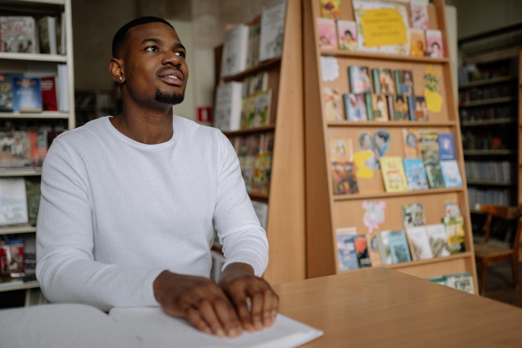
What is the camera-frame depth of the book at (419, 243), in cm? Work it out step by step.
Edge pixels: (415, 226), (423, 260)
Physical span across the line of sight ~ 22.7 cm
Span in the image = sqrt((423 - 415)**2 + (260 - 226)**2) = 35 px
Focal length ~ 460 px
Distance from the camera = focal length * physical span / span in the image = 460 * 22.7 / 35 = 298.3 cm
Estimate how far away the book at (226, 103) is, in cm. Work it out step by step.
Edge pixels: (230, 81), (226, 132)
Physical span across the line of sight ~ 38.8 cm
Span in the image = sqrt((230 - 226)**2 + (132 - 81)**2) = 51 px
Distance from the camera = focal length * physical span / span in the image = 460 * 38.8 / 51 = 350.0 cm
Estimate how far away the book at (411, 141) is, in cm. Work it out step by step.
Edge pixels: (410, 129), (412, 158)
Physical span across the line of sight ~ 19.3 cm
Span in the image = sqrt((412 - 410)**2 + (158 - 129)**2) = 29 px
Distance from the camera = focal length * physical span / span in the image = 460 * 19.3 / 29 = 306.1 cm
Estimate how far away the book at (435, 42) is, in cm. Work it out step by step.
Edge pixels: (433, 29), (436, 58)
Physical span across the line of sight ~ 19.5 cm
Span in the image = sqrt((436 - 433)**2 + (58 - 29)**2) = 29 px
Distance from the camera = focal length * physical span / span in the image = 460 * 19.5 / 29 = 309.3 cm
